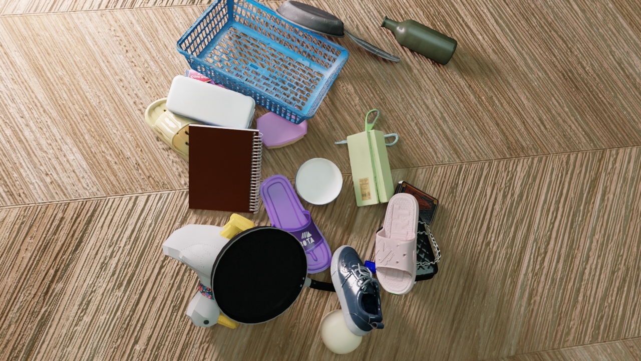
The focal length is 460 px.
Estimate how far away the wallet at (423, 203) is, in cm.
116.5
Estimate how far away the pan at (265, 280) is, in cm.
105.4
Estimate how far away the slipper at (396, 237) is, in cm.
105.9
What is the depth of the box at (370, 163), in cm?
117.8
